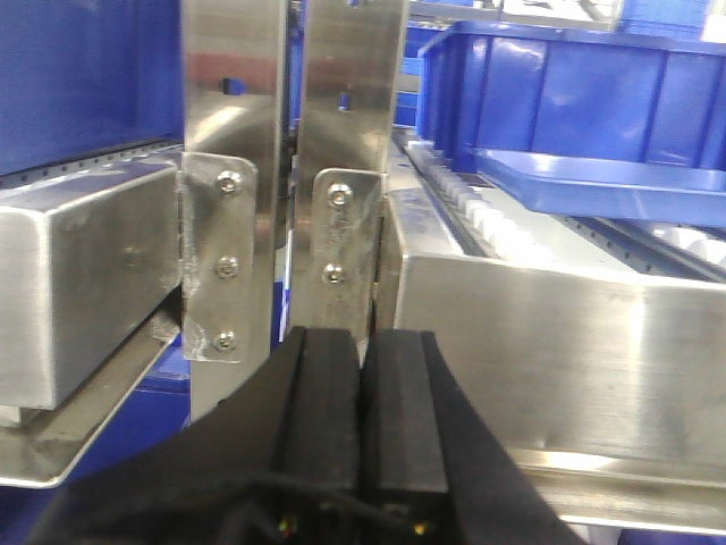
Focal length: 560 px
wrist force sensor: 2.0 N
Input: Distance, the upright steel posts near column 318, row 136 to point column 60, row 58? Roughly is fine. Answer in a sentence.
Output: I'd say 25 centimetres.
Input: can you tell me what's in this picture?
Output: a dark gripper is pointing at a metal frame with two upright posts, with roller tracks and blue plastic containers behind it.
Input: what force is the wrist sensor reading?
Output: 2.0 N
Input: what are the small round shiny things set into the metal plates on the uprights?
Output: bolts or screws
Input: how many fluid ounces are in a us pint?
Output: 16 fluid ounces
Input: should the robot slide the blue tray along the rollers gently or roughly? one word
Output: gently
